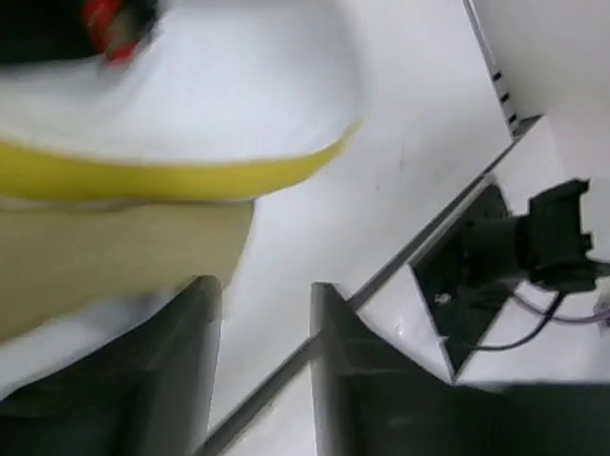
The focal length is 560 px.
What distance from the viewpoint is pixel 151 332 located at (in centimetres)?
10.2

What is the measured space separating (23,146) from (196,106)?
0.223ft

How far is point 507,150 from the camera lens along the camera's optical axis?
2.212ft

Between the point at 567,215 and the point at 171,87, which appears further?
the point at 567,215

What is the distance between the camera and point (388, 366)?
0.09 m

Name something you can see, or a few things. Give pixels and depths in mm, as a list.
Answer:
- tan pillowcase [12, 266]: 225 mm

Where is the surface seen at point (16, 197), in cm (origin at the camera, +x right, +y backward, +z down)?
(-12.3, -23.4, -1.3)

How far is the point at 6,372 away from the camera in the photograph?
0.27 metres

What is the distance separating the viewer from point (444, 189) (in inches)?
22.37

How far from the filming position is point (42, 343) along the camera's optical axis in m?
0.28

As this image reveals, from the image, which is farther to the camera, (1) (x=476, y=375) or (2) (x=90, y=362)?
(1) (x=476, y=375)

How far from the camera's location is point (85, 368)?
85 millimetres

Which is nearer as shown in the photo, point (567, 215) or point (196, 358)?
point (196, 358)

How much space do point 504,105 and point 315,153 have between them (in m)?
0.54

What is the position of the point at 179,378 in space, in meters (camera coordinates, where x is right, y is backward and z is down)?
(-0.022, -0.097, 0.026)

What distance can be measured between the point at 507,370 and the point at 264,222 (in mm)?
349

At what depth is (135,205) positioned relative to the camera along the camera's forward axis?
249mm

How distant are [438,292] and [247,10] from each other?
0.35m
